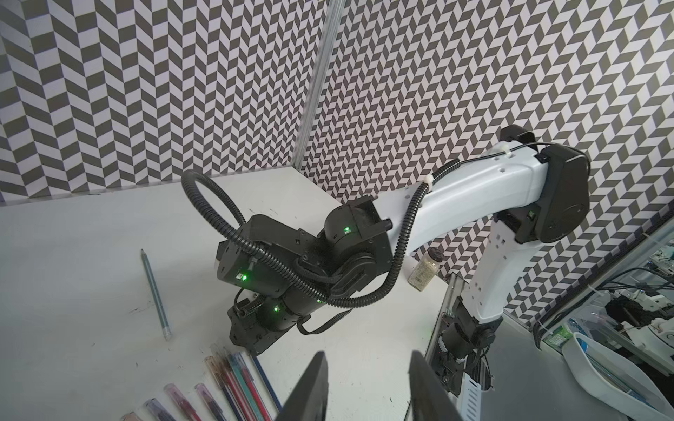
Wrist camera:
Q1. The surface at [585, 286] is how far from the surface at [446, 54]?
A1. approx. 27.0 inches

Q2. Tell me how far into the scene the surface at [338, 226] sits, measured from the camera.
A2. approx. 9.6 inches

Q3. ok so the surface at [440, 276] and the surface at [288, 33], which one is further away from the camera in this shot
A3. the surface at [440, 276]

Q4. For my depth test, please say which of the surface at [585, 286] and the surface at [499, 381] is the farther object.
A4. the surface at [585, 286]

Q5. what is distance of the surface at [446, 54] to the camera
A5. approx. 24.7 inches

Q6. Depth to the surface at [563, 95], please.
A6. approx. 21.6 inches

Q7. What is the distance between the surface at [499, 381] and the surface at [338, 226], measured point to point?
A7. approx. 21.5 inches

